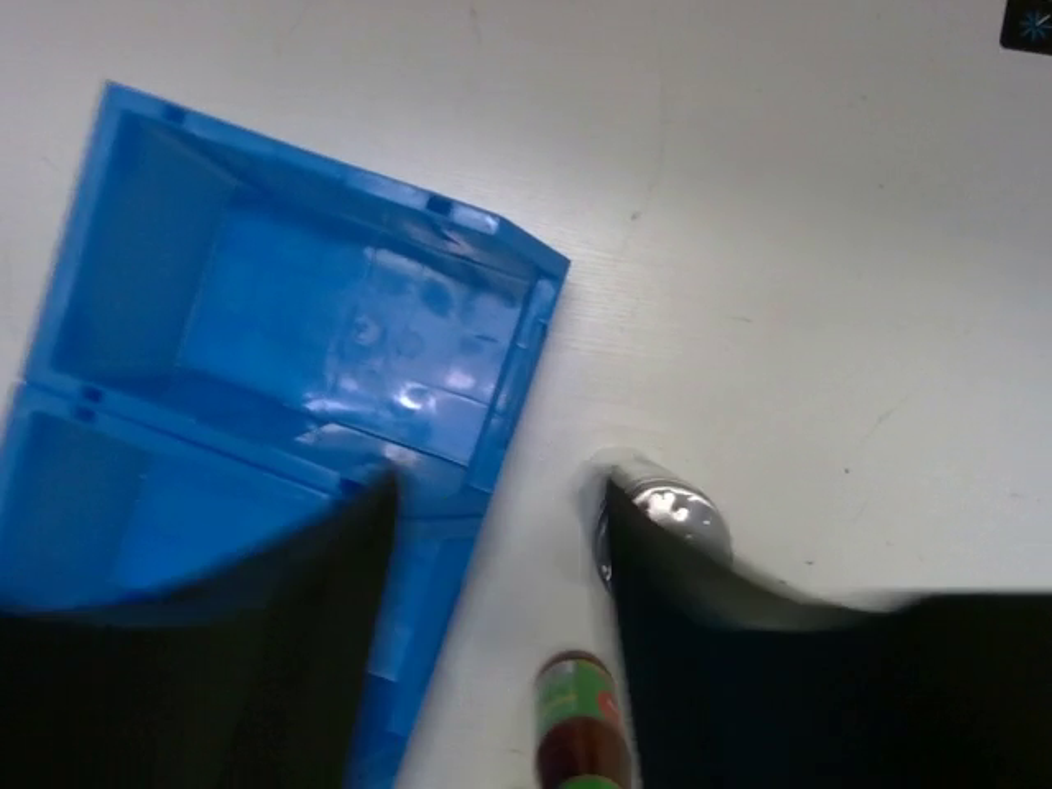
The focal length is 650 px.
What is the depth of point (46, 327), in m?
0.310
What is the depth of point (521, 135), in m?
0.409
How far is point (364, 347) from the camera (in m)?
0.416
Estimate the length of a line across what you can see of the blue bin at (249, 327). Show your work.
Actual size ~ 24.0 cm
Edges: (27, 364), (482, 521)
Size in pixels = sqrt((482 - 27)**2 + (521 - 364)**2) = 481 px
